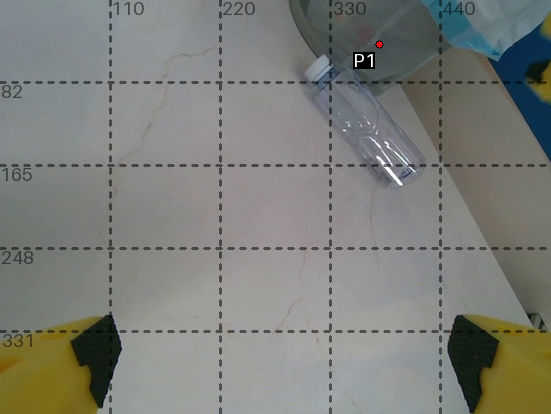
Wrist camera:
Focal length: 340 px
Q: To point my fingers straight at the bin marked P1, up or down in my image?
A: Up.
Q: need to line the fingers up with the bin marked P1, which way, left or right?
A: Right.
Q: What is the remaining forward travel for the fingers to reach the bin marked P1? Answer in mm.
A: 405 millimeters.
